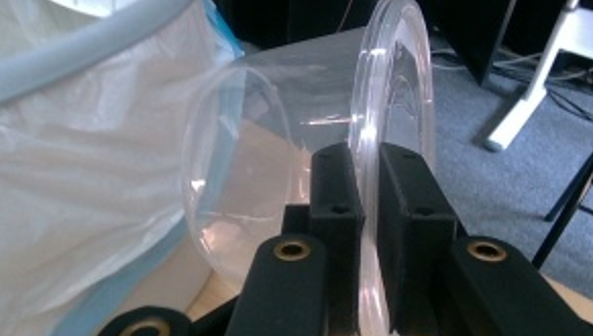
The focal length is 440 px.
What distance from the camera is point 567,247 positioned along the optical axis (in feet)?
3.807

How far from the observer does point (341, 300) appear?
0.080 metres

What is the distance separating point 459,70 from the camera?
187.3 centimetres

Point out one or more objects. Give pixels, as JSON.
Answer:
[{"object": "clear plastic cup", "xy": [296, 153]}]

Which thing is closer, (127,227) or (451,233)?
(451,233)

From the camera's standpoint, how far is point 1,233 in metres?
0.181

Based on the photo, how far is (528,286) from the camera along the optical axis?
0.202ft

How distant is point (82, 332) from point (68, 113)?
139mm

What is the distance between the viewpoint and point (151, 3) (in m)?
0.209

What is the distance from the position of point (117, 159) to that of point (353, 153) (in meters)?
0.139

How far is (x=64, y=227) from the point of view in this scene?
203 mm

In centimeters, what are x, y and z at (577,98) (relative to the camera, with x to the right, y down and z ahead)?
(112.8, -27.8, 170.8)

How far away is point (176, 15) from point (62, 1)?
106mm

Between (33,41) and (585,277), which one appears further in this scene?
(585,277)

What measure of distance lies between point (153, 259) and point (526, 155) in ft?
4.847

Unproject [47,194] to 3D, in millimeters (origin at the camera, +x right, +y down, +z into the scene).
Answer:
(-103, 11, 189)

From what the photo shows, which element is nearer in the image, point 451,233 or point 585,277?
point 451,233

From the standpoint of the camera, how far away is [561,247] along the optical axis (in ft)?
3.807
